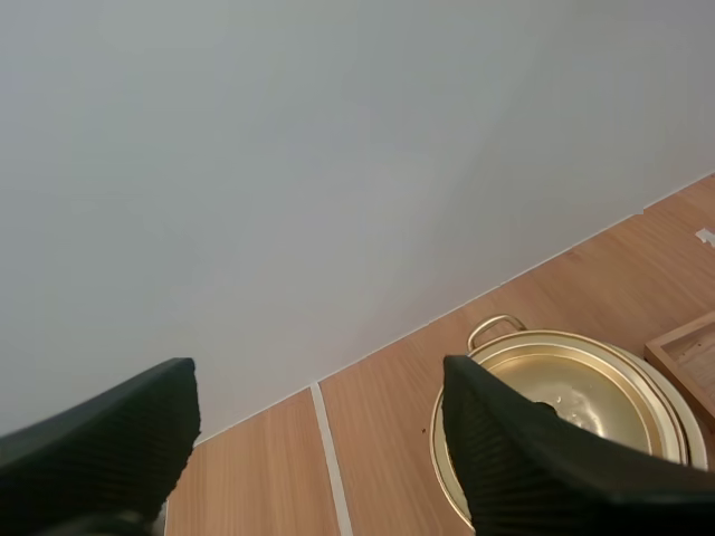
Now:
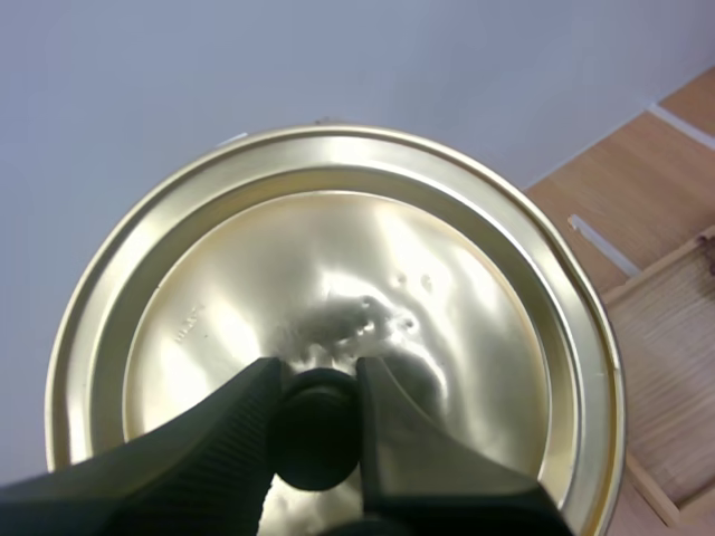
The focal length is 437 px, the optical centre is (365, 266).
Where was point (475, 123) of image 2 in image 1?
[589, 128]
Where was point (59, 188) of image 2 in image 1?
[252, 147]
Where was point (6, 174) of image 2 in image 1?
[224, 133]
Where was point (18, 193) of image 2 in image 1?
[227, 148]
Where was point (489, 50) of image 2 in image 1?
[601, 57]
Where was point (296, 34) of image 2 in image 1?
[432, 37]
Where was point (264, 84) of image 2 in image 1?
[404, 77]
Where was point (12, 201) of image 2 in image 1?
[223, 154]
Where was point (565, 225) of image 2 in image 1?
[695, 240]
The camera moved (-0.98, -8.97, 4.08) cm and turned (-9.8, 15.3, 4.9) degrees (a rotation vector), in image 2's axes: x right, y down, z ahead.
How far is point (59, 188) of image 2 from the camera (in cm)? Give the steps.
Same point in image 1: (252, 147)
Lens distortion: small
With the camera's turn undone = (252, 147) rotated by (9.8, -15.3, -4.9) degrees = (85, 59)
Shift in y = 59 − 188 = -129 px
Pixels from centre = 59 − 266 = -207 px
Depth = (focal length × move down − pixels from centre × move ahead) / shift = (437 × (-8.97) − (-207) × 4.08) / (-129) = (-3919.89 − (-844.56)) / (-129) = -3075.33 / (-129) = 23.8 cm
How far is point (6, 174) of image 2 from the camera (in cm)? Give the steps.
Same point in image 1: (224, 133)
Lens distortion: small
With the camera's turn undone = (224, 133) rotated by (9.8, -15.3, -4.9) degrees = (44, 40)
Shift in y = 40 − 174 = -134 px
Pixels from centre = 40 − 266 = -226 px
Depth = (focal length × move down − pixels from centre × move ahead) / shift = (437 × (-8.97) − (-226) × 4.08) / (-134) = (-3919.89 − (-922.08)) / (-134) = -2997.81 / (-134) = 22.4 cm
